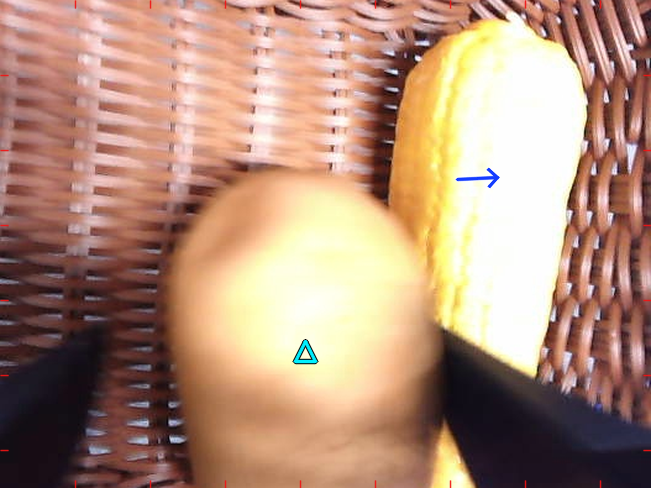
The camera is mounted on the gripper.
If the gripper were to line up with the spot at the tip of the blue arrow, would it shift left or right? Right.
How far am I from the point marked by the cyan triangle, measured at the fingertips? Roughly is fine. About 4 cm.
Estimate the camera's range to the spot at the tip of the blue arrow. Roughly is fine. About 12 cm.
